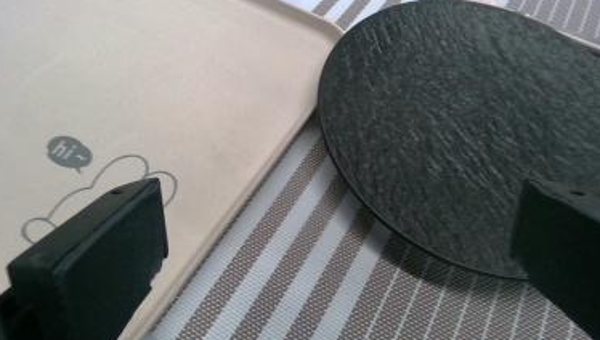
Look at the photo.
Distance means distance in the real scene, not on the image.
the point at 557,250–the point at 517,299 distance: 135mm
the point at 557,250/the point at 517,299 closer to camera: The point at 557,250
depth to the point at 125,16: 271mm
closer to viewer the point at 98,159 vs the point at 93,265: The point at 93,265
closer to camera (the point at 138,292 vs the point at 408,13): The point at 138,292
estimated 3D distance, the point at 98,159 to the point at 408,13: 236mm
